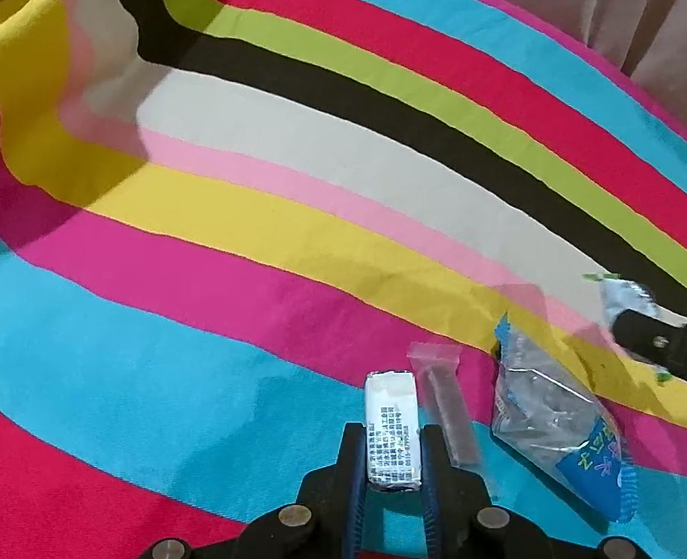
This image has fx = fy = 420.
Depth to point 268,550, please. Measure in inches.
2.5 inches.
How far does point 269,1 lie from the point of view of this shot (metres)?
0.293 metres.
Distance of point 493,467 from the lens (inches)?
5.9 inches.
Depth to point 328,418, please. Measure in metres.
0.147 metres.
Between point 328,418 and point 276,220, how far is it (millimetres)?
103 millimetres.
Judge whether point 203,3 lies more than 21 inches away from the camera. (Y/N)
N.
